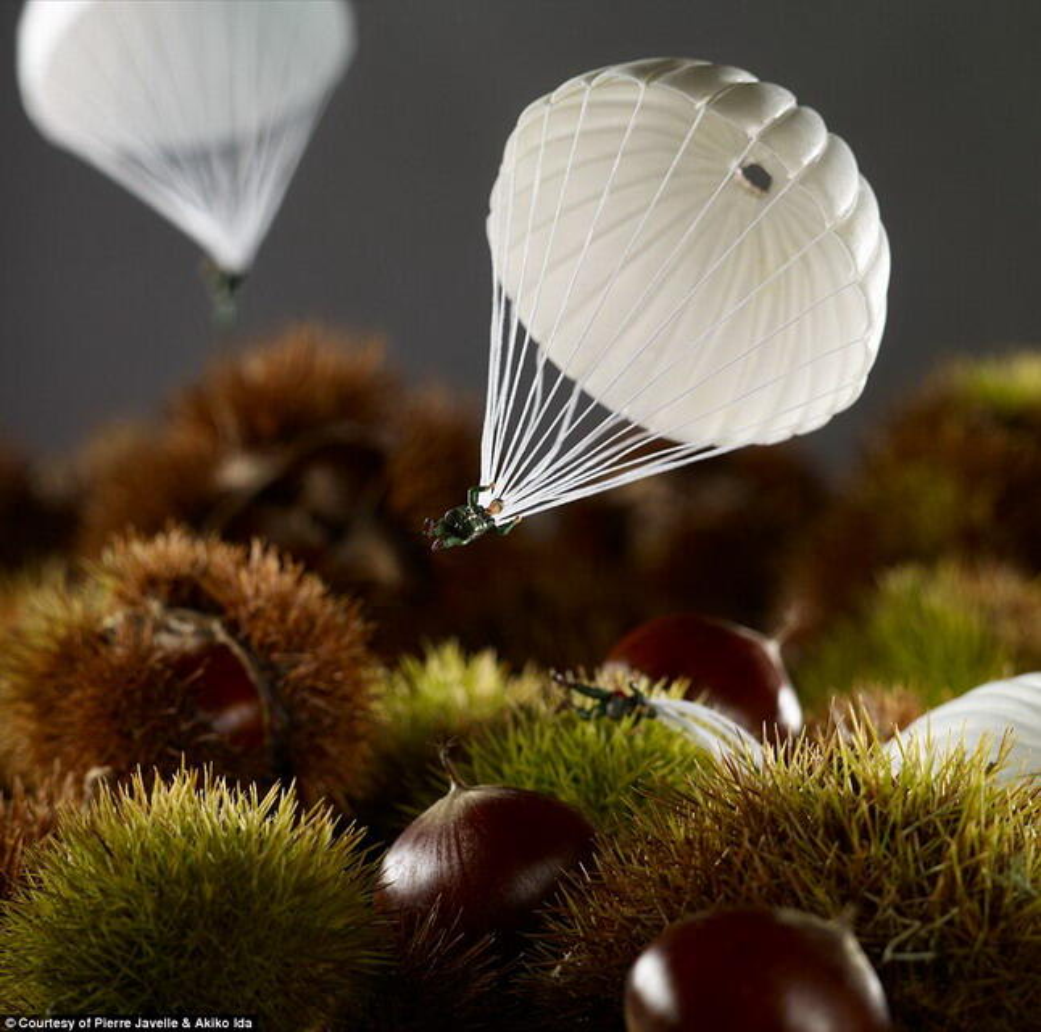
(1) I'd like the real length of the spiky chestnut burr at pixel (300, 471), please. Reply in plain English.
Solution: I'd say 74 mm.
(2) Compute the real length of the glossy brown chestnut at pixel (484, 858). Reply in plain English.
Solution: I make the glossy brown chestnut at pixel (484, 858) about 31 mm.
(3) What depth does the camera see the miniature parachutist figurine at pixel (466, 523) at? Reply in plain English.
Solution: Its depth is about 329 mm.
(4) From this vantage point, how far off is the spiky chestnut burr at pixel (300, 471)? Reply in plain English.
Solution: Around 452 mm.
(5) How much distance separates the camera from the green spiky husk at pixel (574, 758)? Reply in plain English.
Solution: Roughly 351 mm.
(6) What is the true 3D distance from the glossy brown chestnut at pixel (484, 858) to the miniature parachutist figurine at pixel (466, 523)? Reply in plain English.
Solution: I'd say 50 mm.
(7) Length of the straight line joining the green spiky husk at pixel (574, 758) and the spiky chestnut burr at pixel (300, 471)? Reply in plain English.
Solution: It comes to 124 mm.
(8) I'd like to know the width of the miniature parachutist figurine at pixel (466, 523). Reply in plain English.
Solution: Maybe 7 mm.
